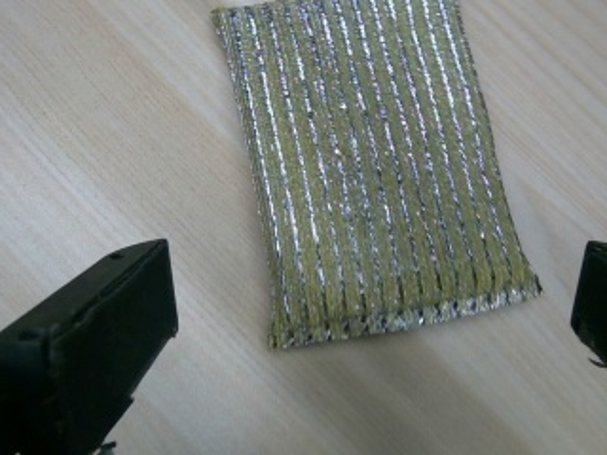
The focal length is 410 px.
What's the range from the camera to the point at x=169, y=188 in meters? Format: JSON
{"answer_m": 0.154}

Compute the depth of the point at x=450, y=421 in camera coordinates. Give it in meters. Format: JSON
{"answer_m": 0.141}

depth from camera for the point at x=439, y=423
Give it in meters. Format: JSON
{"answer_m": 0.141}

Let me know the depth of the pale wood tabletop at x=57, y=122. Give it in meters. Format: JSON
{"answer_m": 0.158}

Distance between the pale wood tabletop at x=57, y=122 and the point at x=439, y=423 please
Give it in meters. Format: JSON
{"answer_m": 0.175}

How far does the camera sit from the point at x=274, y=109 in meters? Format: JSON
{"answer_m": 0.155}

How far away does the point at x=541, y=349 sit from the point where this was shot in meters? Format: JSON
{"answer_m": 0.144}

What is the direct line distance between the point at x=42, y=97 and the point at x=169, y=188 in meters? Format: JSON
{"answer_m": 0.059}

